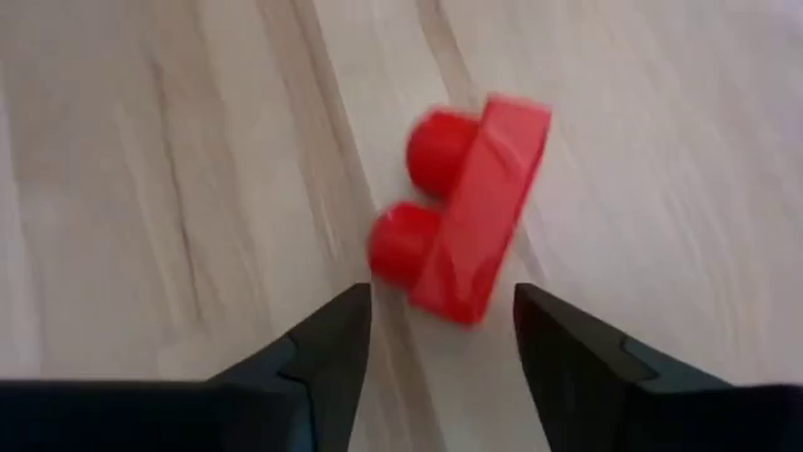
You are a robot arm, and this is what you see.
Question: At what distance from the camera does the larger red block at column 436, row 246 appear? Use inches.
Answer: 4.3 in

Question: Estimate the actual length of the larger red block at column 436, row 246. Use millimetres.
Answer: 60 mm

